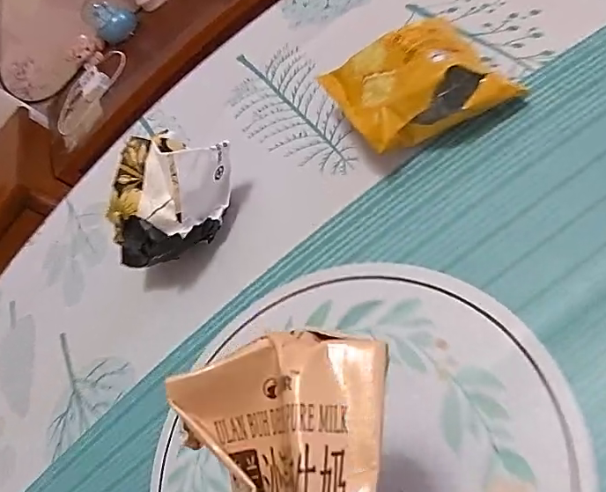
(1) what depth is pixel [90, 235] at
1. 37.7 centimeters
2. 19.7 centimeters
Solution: 1
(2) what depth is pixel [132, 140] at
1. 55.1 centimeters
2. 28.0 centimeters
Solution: 2
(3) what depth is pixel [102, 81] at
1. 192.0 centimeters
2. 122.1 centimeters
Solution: 2
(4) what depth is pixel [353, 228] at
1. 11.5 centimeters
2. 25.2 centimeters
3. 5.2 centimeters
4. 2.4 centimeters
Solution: 2
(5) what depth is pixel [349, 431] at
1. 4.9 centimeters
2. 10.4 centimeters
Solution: 2
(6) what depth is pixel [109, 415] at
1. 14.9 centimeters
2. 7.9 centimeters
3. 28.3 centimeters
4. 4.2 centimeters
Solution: 3
